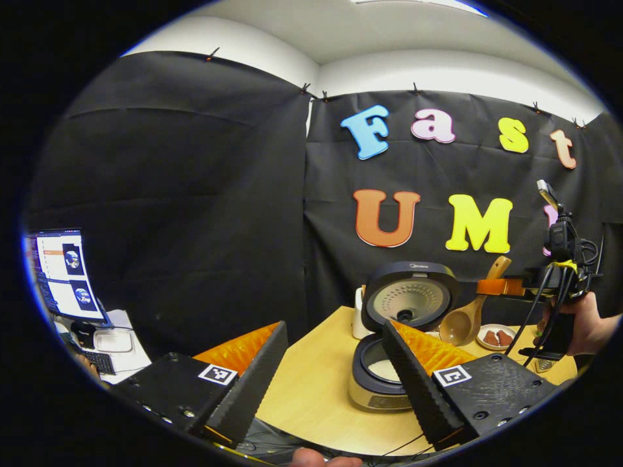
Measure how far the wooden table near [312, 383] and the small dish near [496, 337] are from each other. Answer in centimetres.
about 68.2 cm

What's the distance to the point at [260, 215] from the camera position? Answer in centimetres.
about 89.2 cm

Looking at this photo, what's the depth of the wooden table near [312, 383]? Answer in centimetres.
about 41.7 cm

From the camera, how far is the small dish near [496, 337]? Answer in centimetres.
about 43.9 cm

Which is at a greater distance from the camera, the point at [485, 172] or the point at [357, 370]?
the point at [485, 172]

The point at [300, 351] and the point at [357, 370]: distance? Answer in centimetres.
about 28.0 cm

